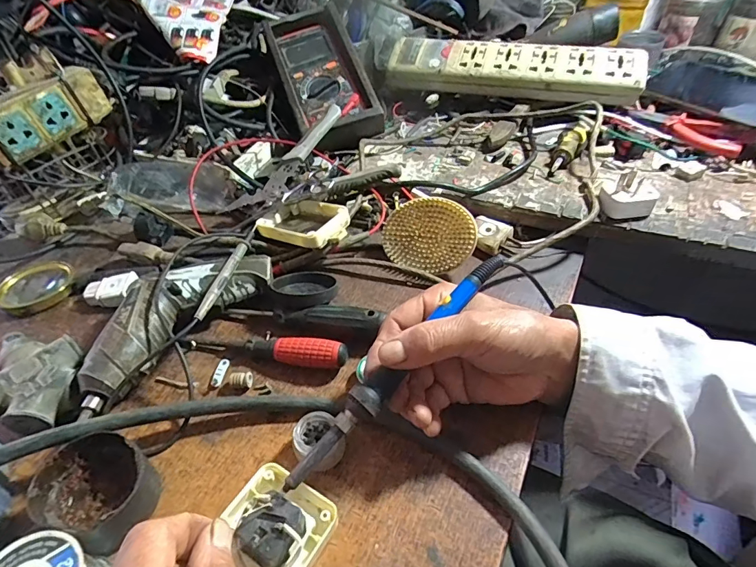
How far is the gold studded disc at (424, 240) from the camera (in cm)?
43.1
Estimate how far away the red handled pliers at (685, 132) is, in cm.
54.0
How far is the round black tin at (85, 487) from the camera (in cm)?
26.7
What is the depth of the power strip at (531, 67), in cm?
62.9
